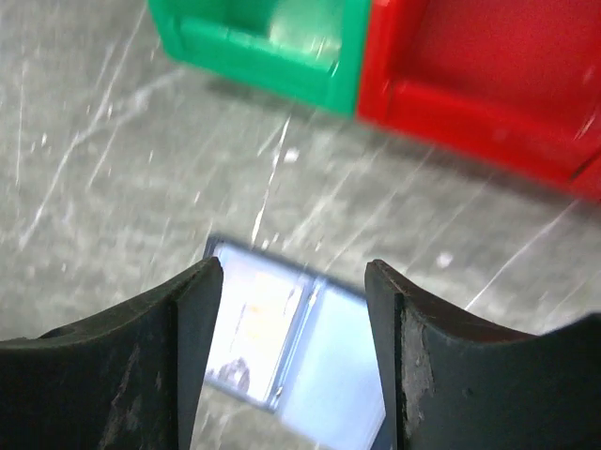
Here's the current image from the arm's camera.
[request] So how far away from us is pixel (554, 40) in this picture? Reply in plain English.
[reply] The camera sees pixel (554, 40) at a depth of 0.189 metres.
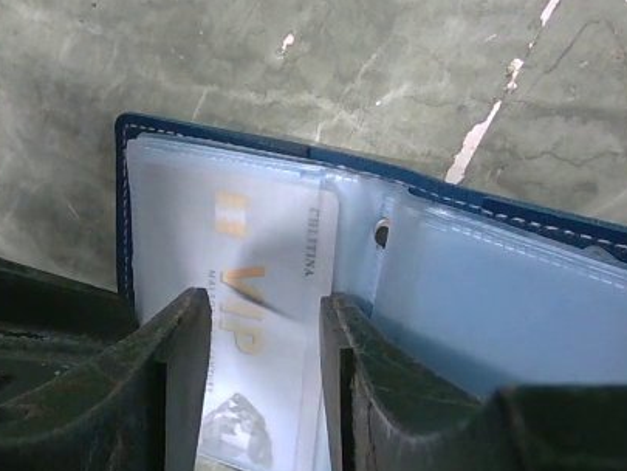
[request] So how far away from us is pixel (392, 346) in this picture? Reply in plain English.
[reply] The camera sees pixel (392, 346) at a depth of 0.104 metres.
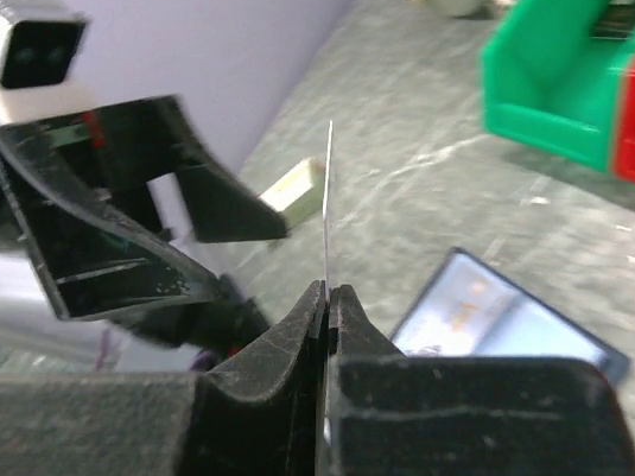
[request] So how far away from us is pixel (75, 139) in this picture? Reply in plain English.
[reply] The camera sees pixel (75, 139) at a depth of 0.255 metres.
